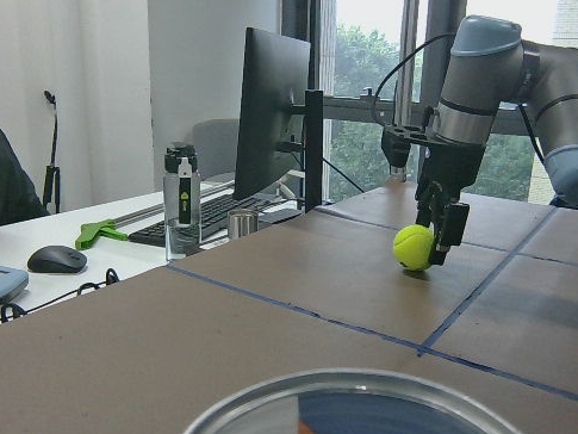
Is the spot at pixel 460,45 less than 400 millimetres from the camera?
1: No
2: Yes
1
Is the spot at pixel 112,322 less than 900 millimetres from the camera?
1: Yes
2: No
1
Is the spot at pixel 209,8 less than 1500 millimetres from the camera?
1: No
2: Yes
1
